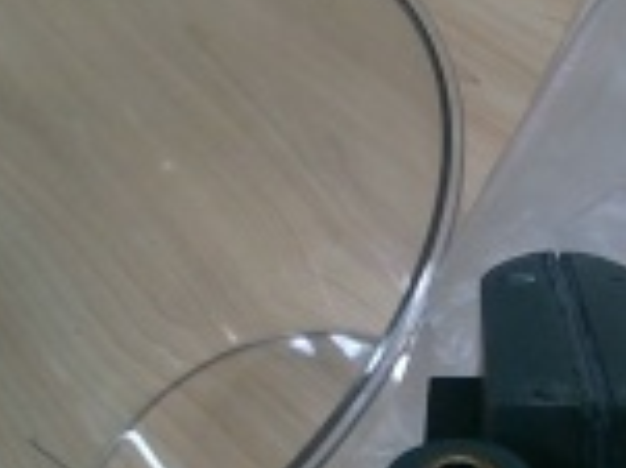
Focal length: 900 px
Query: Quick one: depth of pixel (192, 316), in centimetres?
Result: Close to 34.0 centimetres.
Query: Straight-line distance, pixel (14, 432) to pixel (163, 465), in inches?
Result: About 2.0 inches.
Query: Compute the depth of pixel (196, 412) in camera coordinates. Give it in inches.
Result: Around 12.3 inches.
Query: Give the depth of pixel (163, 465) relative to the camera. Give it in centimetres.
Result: It's roughly 30.5 centimetres from the lens.
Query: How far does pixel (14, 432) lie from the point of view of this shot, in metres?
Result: Approximately 0.315 metres.
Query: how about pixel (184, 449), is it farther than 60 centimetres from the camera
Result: nope
